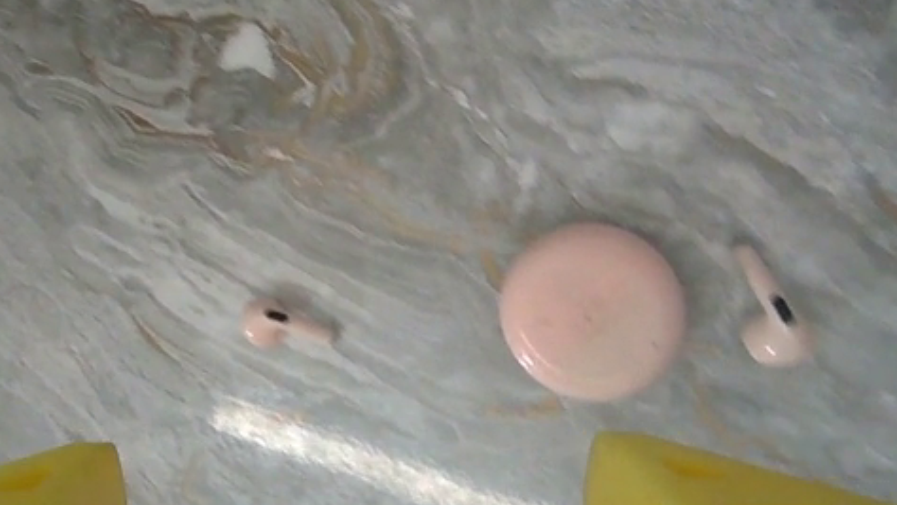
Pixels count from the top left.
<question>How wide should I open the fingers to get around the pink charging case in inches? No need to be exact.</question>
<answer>The pink charging case: about 2 in.</answer>
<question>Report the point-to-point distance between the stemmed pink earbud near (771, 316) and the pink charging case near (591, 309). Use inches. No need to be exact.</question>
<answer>Just about 2 in.</answer>
